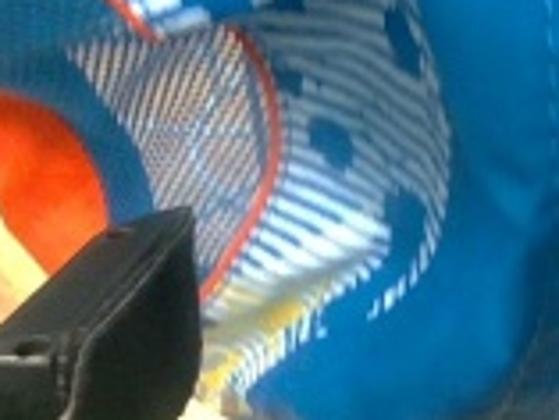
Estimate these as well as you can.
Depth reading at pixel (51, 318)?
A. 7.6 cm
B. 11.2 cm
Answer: A
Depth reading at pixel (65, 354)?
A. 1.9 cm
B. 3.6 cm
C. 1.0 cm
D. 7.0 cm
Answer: D
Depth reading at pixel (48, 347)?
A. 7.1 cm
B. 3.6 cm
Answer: A
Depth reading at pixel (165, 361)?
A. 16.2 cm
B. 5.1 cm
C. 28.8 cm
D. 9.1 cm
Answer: D
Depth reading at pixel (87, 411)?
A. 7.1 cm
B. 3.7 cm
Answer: A
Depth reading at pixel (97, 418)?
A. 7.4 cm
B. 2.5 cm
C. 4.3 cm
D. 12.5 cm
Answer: A
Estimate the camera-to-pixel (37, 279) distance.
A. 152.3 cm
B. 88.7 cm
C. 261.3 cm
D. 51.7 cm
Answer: D
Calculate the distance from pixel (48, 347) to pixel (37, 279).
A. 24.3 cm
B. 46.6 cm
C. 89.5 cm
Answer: B
